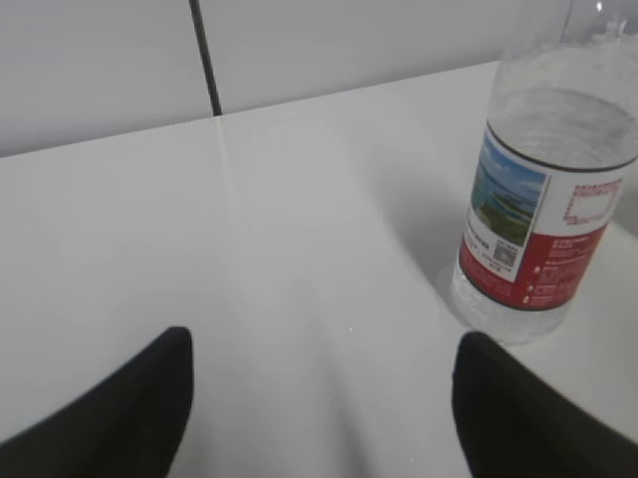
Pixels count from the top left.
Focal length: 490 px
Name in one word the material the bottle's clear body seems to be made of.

Plastic

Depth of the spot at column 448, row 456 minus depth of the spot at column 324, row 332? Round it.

about -2 in

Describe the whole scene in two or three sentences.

A clear bottle with a red, white and blue-green label stands on a plain white surface at the right of the view. Two dark, blurry gripper fingers reach in from the bottom corners. Behind the white surface is a pale grey backdrop with a dark vertical line near the upper left.

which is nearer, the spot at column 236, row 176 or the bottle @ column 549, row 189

the bottle @ column 549, row 189

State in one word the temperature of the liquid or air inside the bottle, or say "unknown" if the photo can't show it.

Unknown

